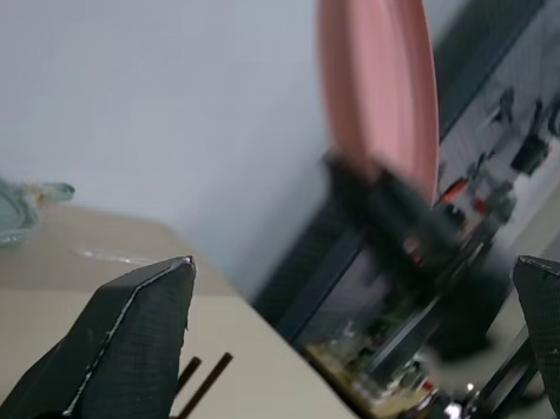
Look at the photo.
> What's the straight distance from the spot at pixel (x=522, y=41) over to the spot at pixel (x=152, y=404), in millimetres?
1237 mm
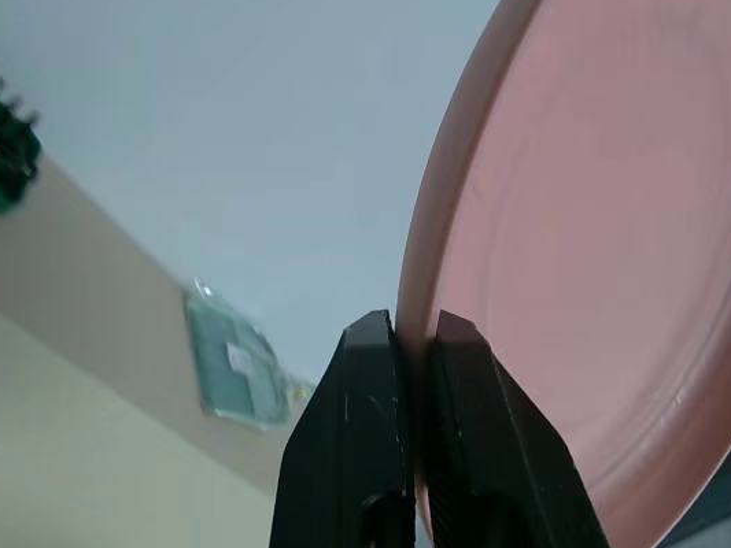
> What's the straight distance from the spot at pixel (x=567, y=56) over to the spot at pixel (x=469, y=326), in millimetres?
61 mm
